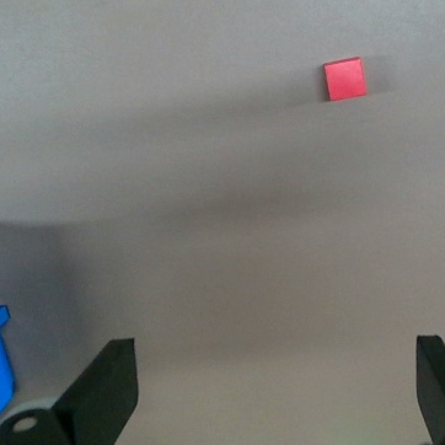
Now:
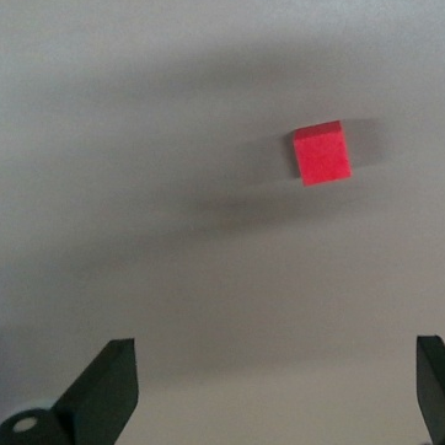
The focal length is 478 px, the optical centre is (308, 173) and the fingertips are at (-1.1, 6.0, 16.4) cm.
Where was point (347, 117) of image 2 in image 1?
[365, 54]
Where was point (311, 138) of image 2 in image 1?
[338, 65]
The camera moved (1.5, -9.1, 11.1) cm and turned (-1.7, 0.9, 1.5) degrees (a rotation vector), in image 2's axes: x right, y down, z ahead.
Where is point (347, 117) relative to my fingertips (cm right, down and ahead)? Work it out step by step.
Same point in image 1: (365, 54)
Lens distortion: small
With the camera's turn undone = (365, 54) rotated by (1.7, -0.9, -1.5) degrees = (354, 38)
Shift in y = 38 - 117 = -79 px
Pixels from centre = 38 - 173 = -135 px
Depth = (focal length * move down - pixels from centre * move ahead) / shift = (478 * (-9.1) - (-135) * 11.1) / (-79) = (-4349.8 - (-1498.5)) / (-79) = -2851.3 / (-79) = 36.1 cm
Right of the camera = (x - centre x) * depth / focal length = (347 - 308) * 36.1 / 478 = 2.9 cm
Down from the camera = (y - centre y) * depth / focal length = (117 - 173) * 36.1 / 478 = -4.2 cm
From the fingertips = (right, down, depth) - fingertips = (2.9, -4.2, 36.1) - (-1.1, 6.0, 16.4) = (4.0, -10.2, 19.7) cm
Between the fingers? no
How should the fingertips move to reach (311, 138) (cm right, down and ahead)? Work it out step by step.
Same point in image 1: (338, 65)
Lens distortion: small
With the camera's turn undone = (338, 65) rotated by (1.7, -0.9, -1.5) degrees = (328, 49)
Shift in y = 49 - 138 = -89 px
Pixels from centre = 49 - 173 = -124 px
Depth = (focal length * move down - pixels from centre * move ahead) / shift = (478 * (-9.1) - (-124) * 11.1) / (-89) = (-4349.8 - (-1376.4)) / (-89) = -2973.4 / (-89) = 33.4 cm
Right of the camera = (x - centre x) * depth / focal length = (311 - 308) * 33.4 / 478 = 0.2 cm
Down from the camera = (y - centre y) * depth / focal length = (138 - 173) * 33.4 / 478 = -2.4 cm
From the fingertips = (right, down, depth) - fingertips = (0.2, -2.4, 33.4) - (-1.1, 6.0, 16.4) = (1.3, -8.4, 17.0) cm
Between the fingers? no
